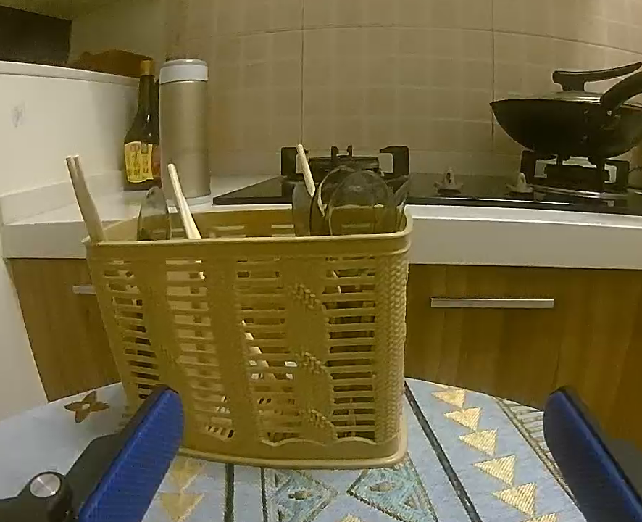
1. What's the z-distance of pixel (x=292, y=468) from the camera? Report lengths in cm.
Its depth is about 25.4 centimeters.
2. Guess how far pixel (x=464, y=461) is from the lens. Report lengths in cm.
Somewhere near 24.6 centimeters.
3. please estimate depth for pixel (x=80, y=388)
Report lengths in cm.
The depth is 62.3 centimeters.
